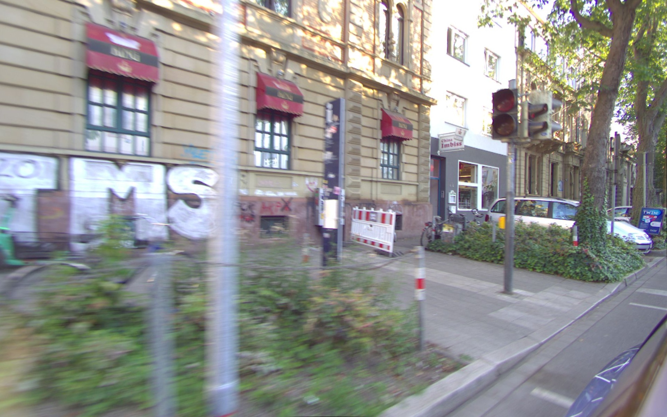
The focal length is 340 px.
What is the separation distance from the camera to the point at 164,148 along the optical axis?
23.9 ft

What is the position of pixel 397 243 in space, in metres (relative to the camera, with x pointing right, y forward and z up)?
(2.07, 10.49, -1.14)

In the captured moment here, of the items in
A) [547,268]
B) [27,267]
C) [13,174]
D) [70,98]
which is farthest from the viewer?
[547,268]

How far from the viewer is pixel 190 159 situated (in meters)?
7.66

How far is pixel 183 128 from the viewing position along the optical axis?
7.58 m

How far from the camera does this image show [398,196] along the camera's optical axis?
1228 cm

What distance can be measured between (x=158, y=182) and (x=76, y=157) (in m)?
1.45

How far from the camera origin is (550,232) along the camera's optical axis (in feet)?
27.3

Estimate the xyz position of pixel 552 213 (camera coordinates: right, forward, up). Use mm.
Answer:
(7144, 11025, -264)

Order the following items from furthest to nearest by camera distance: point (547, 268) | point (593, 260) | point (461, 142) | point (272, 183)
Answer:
point (461, 142) → point (272, 183) → point (547, 268) → point (593, 260)

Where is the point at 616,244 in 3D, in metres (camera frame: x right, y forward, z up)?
(7.14, 8.56, -0.96)

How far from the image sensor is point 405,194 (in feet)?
41.3

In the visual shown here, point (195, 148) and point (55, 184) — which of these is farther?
point (195, 148)

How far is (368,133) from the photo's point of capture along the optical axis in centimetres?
1134

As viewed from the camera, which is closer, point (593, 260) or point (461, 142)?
point (593, 260)

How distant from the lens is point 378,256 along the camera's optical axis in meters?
8.16

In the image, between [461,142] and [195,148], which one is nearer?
[195,148]

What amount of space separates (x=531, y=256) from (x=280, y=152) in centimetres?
650

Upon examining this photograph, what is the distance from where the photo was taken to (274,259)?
7355mm

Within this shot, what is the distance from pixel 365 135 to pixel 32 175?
8.44 m

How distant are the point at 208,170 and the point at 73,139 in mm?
2549

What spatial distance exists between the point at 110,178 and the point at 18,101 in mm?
1794

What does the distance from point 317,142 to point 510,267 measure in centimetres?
580
